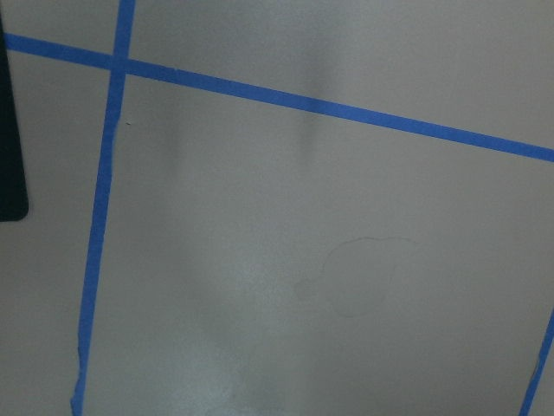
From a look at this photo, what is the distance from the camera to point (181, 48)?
279 mm

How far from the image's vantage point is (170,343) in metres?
0.318

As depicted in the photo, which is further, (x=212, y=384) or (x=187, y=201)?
(x=212, y=384)

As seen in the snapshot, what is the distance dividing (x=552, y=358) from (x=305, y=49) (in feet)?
1.201

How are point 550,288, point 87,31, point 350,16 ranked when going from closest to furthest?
point 87,31 → point 350,16 → point 550,288

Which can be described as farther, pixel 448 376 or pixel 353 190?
pixel 448 376

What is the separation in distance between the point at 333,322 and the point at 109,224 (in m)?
0.195

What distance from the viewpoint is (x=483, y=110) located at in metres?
0.322

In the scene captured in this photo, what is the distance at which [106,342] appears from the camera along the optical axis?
1.016ft

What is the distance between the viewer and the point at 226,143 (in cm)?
29.5

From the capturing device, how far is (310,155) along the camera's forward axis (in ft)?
1.006

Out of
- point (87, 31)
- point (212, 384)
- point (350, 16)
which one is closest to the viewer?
point (87, 31)

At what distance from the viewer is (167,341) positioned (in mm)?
317

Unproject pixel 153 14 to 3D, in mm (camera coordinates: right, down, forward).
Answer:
(-84, -131, 272)

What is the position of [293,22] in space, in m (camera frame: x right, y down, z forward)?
(0.011, -0.132, 0.287)

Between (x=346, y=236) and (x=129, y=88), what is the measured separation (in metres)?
0.197

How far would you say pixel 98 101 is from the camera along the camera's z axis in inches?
10.90

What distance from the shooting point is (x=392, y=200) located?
32.4 centimetres

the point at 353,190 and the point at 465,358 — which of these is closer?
the point at 353,190

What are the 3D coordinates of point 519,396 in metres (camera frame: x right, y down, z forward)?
(0.234, 0.183, 0.382)

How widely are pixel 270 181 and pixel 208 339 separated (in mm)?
137

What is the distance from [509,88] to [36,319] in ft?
1.344

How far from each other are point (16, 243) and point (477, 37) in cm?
37.8
